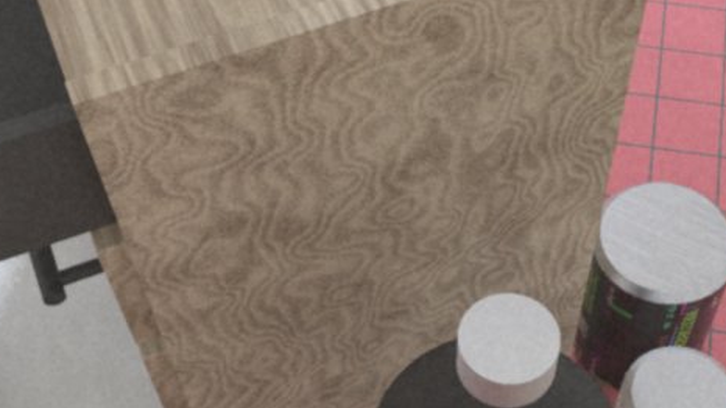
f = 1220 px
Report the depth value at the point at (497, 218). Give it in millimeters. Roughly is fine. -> Roughly 509 mm
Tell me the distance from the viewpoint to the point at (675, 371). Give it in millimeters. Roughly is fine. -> Roughly 538 mm
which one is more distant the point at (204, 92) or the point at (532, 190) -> The point at (532, 190)
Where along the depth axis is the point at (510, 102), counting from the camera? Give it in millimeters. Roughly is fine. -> Roughly 447 mm
